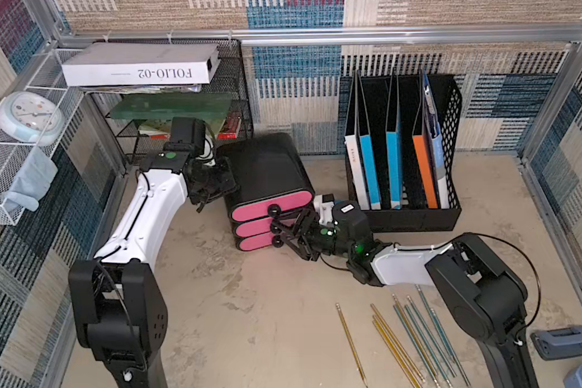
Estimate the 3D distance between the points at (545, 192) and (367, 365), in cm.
73.5
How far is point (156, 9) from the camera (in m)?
0.916
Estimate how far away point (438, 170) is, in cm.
90.8
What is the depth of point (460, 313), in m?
0.582
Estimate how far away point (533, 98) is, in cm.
113.2
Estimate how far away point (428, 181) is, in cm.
94.8
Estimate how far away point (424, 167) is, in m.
0.918
